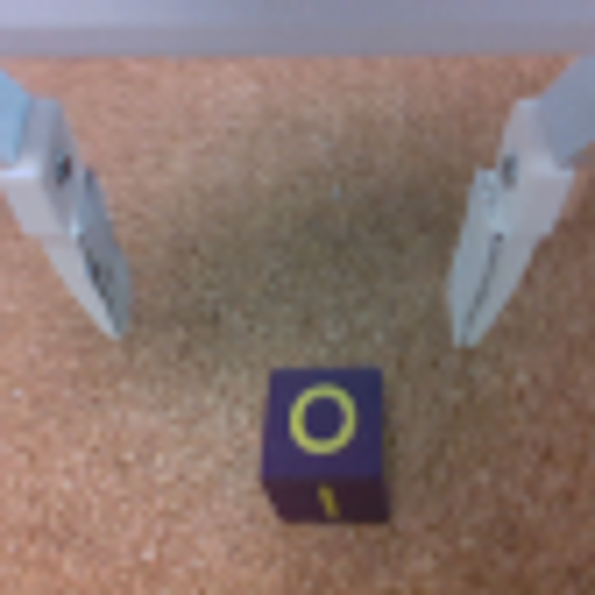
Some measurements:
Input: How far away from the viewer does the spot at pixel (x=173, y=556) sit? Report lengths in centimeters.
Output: About 24cm
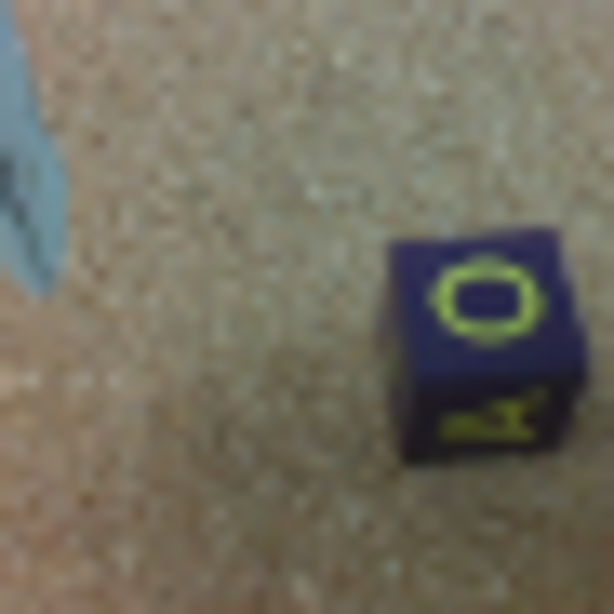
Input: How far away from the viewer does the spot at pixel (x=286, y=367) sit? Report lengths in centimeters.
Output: About 31cm
